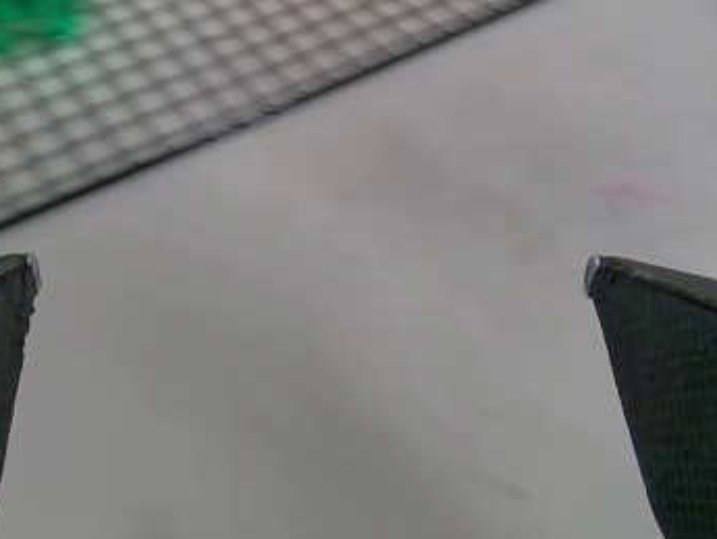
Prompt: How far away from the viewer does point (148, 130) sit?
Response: around 25.2 centimetres

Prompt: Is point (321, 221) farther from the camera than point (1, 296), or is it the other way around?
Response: point (321, 221)

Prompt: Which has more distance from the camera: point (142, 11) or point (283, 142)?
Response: point (142, 11)

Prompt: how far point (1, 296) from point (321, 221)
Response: around 15.0 centimetres

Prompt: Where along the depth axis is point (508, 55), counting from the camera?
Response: around 28.8 centimetres

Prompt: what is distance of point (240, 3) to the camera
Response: around 29.6 centimetres

